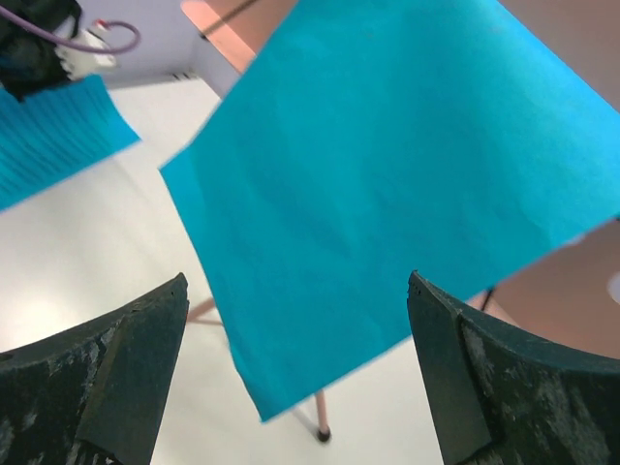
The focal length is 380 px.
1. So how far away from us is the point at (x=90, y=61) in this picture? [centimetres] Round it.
55 centimetres.
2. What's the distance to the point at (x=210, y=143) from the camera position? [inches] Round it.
11 inches.
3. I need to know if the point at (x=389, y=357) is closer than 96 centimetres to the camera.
Yes.
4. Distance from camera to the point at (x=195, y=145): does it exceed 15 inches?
No.
